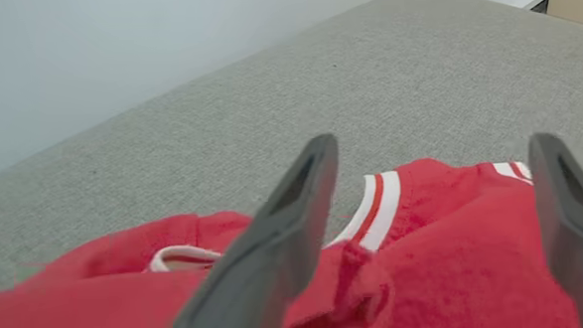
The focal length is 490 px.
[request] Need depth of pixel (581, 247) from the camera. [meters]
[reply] 0.069
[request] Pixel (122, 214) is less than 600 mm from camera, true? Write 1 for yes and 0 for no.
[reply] 1
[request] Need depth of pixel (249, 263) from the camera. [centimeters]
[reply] 8.0
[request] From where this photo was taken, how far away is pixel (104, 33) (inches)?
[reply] 19.6
